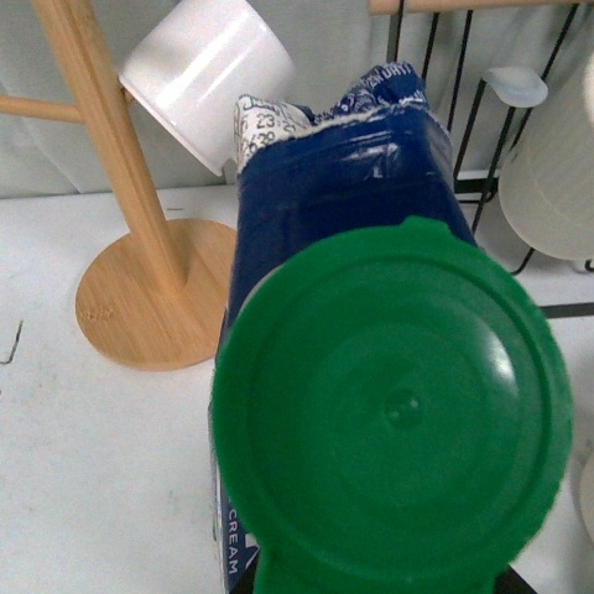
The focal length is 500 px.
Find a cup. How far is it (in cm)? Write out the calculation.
Pixel: (212, 52)
Opposite edges: (163, 126), (263, 21)
Size in pixels = √((263 − 163)² + (126 − 21)²) = 145 px
Actual size ≈ 6.6 cm
Depth = focal length × actual size / size in pixels = 500 × 6.6 / 145 = 22.8 cm
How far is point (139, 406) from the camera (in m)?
0.291
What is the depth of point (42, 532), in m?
0.248
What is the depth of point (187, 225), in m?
0.364
